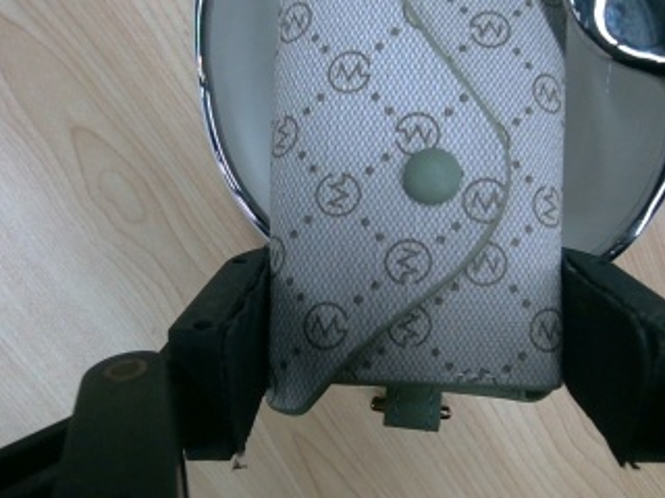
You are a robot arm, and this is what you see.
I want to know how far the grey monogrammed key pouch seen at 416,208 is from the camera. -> 83mm
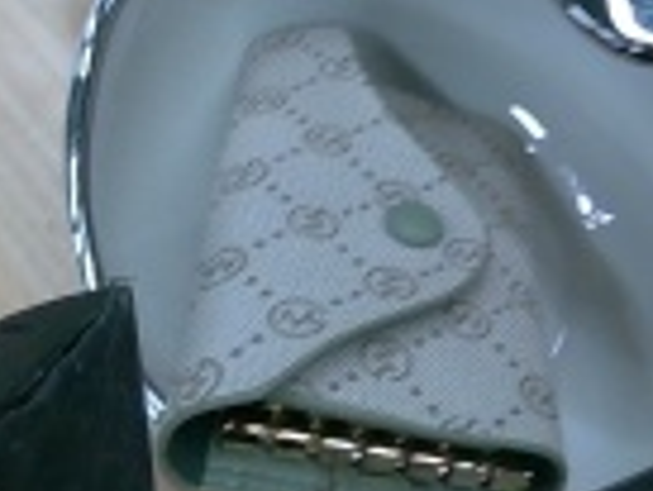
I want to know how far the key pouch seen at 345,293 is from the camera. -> 164mm
